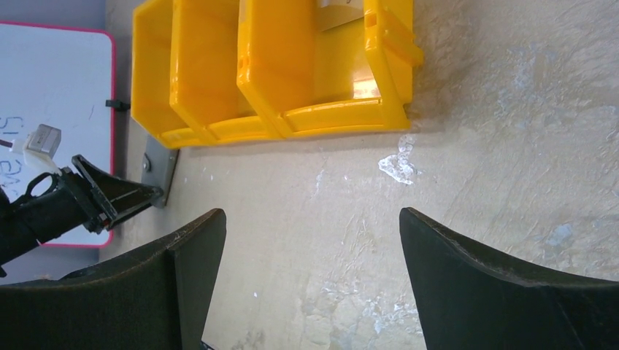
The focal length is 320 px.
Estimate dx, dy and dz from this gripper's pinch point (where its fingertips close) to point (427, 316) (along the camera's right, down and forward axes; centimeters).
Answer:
(4.2, 3.4, -3.6)

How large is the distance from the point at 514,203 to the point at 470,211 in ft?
0.090

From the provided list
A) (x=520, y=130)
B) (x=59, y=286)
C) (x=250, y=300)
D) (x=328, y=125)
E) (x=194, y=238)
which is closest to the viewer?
(x=59, y=286)

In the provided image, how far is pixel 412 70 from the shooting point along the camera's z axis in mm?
242

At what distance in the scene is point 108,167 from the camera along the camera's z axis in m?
0.608

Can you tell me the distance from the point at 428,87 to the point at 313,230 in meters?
0.162

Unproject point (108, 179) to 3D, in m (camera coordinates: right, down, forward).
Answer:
(-0.286, -0.001, 0.433)

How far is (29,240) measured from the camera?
379 mm

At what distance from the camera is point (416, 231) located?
0.410 ft

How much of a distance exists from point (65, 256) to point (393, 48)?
880mm

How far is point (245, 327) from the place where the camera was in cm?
37.6

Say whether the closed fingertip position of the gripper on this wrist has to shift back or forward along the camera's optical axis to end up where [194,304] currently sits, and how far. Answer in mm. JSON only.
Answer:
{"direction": "back", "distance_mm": 40}

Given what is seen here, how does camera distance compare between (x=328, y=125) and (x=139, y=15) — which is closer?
(x=328, y=125)

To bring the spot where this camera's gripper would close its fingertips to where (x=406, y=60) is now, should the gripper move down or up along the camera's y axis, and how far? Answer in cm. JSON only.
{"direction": "up", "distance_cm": 9.7}

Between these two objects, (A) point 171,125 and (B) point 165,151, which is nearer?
(A) point 171,125

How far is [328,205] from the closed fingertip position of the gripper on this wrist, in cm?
14.8

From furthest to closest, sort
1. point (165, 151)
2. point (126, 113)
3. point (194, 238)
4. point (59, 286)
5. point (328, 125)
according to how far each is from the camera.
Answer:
point (126, 113), point (165, 151), point (328, 125), point (194, 238), point (59, 286)

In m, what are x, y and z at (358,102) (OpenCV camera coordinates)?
(0.030, -0.055, 0.223)

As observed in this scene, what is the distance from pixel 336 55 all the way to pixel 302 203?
0.143 meters

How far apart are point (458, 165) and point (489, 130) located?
0.030 m

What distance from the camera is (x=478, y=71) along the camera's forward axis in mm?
213

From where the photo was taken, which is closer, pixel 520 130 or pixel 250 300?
pixel 520 130

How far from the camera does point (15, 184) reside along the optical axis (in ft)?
1.957

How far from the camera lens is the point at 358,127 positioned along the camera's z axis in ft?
0.778

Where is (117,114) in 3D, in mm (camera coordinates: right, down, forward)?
(-387, -128, 615)

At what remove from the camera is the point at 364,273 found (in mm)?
271

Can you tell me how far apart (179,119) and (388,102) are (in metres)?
0.342
